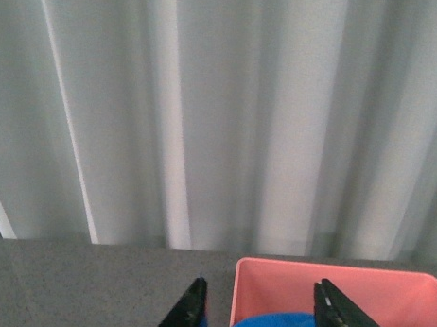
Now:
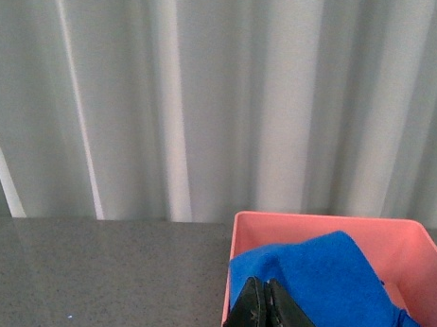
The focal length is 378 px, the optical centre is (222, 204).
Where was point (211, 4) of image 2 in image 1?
[215, 26]
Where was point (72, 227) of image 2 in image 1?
[64, 252]
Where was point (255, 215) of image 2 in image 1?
[259, 261]
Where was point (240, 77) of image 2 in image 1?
[246, 103]
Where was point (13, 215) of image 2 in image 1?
[3, 236]
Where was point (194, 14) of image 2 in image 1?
[196, 37]
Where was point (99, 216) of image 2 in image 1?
[94, 240]
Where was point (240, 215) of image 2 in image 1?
[243, 262]
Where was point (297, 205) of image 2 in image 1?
[303, 235]
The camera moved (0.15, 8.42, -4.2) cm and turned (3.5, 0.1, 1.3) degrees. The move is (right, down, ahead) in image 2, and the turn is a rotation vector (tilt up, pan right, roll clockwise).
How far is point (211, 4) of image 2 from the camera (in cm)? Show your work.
Same point in image 1: (215, 26)
Lens distortion: small
With the camera's turn undone = (215, 26) rotated by (-3.5, -0.1, -1.3) degrees = (211, 54)
Parallax in y = 54 − 4 = 50 px
Pixels from centre = 54 − 204 = -150 px
Depth = (focal length × move down − pixels from centre × move ahead) ÷ parallax = (378 × 8.42 − (-150) × (-4.2)) ÷ 50 = (3182.76 − 630) ÷ 50 = 2552.76 ÷ 50 = 51.1 cm
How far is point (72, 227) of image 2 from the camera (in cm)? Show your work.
Same point in image 1: (64, 252)
Lens distortion: small
With the camera's turn undone = (64, 252) rotated by (-3.5, -0.1, -1.3) degrees = (63, 279)
Parallax in y = 279 − 227 = 52 px
Pixels from centre = 279 − 204 = 75 px
Depth = (focal length × move down − pixels from centre × move ahead) ÷ parallax = (378 × 8.42 − 75 × (-4.2)) ÷ 52 = (3182.76 − (-315)) ÷ 52 = 3497.76 ÷ 52 = 67.3 cm
